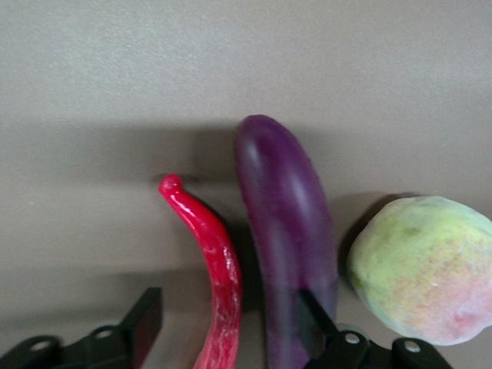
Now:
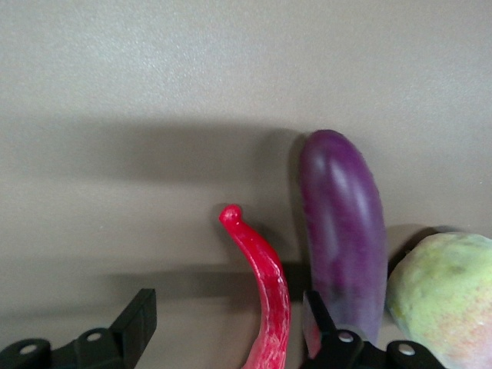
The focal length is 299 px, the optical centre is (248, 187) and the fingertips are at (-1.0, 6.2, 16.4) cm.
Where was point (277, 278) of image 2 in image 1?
[224, 252]
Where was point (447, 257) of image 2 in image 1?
[403, 220]
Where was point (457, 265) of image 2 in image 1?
[412, 227]
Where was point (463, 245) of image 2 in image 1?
[420, 207]
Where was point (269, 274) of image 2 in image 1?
[215, 247]
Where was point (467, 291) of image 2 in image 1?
[420, 252]
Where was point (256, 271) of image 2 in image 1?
[200, 244]
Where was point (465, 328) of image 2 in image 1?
[419, 291]
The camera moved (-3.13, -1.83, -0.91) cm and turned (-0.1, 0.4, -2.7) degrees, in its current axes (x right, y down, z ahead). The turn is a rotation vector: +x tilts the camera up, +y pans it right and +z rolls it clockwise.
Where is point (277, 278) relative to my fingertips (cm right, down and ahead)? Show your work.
Same point in image 1: (224, 252)
Lens distortion: small
Without the rotation = (224, 252) rotated by (0.1, -0.4, 2.7) degrees = (219, 250)
Shift in x = 219 − 277 = -58 px
Pixels from centre = 219 − 248 = -29 px
Depth = (focal length × move right − pixels from centre × move ahead) ÷ shift = (299 × (-3.13) − (-29) × (-0.91)) ÷ (-58) = (-935.87 − 26.39) ÷ (-58) = -962.26 ÷ (-58) = 16.6 cm
Right of the camera = (x − centre x) × depth ÷ focal length = (277 − 248) × 16.6 ÷ 299 = 1.6 cm
Down from the camera = (y − centre y) × depth ÷ focal length = (278 − 187) × 16.6 ÷ 299 = 5.1 cm
From the fingertips = (right, down, depth) − fingertips = (1.6, 5.1, 16.6) − (-1.0, 6.2, 16.4) = (2.6, -1.1, 0.2) cm
Between the fingers? maybe
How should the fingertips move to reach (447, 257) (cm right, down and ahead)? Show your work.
Same point in image 1: (403, 220)
Lens distortion: small
Without the rotation = (403, 220) rotated by (0.1, -0.4, 2.7) degrees = (399, 227)
Shift in x = 399 − 447 = -48 px
Pixels from centre = 399 − 248 = 151 px
Depth = (focal length × move right − pixels from centre × move ahead) ÷ shift = (299 × (-3.13) − 151 × (-0.91)) ÷ (-48) = (-935.87 − (-137.41)) ÷ (-48) = -798.46 ÷ (-48) = 16.6 cm
Right of the camera ≈ 11.2 cm
Down from the camera ≈ 3.9 cm
From the fingertips = (right, down, depth) − fingertips = (11.2, 3.9, 16.6) − (-1.0, 6.2, 16.4) = (12.2, -2.3, 0.2) cm
Between the fingers? no
